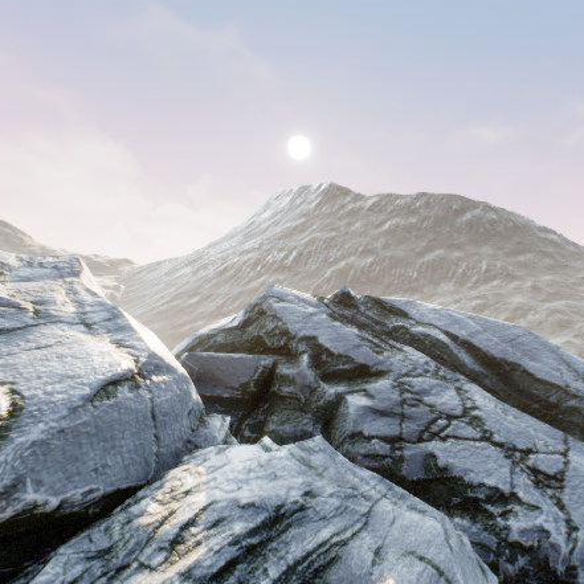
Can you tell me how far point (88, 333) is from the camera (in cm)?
965

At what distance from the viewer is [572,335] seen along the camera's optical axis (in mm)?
48006

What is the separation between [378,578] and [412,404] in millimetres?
5696

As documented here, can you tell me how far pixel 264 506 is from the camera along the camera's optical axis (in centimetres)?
624

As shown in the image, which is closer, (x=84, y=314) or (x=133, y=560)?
(x=133, y=560)

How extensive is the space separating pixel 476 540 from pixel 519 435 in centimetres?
332

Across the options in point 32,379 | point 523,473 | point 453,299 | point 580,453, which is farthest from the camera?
point 453,299

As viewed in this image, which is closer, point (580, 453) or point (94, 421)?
point (94, 421)

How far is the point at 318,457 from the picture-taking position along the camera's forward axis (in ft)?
26.3

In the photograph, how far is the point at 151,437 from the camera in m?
7.75

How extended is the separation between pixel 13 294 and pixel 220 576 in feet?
26.9

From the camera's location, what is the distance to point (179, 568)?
5.30 meters

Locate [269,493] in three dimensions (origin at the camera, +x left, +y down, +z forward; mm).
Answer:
(301, 3068, 6526)

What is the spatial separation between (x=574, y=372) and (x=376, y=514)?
10592mm

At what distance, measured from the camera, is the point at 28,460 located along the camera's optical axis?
5774 millimetres

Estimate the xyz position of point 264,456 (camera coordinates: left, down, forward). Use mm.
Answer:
(454, 2985, 7782)

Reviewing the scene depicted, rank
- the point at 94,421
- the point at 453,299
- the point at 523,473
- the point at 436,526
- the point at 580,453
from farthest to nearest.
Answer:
the point at 453,299 > the point at 580,453 > the point at 523,473 > the point at 94,421 > the point at 436,526

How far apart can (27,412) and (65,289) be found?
18.2 ft

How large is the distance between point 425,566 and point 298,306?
9.59 m

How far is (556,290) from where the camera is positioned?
67456mm

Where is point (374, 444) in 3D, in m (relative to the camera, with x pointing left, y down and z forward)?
(-1.90, 3.47, 9.45)

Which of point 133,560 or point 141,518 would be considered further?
point 141,518

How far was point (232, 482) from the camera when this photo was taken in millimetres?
7007
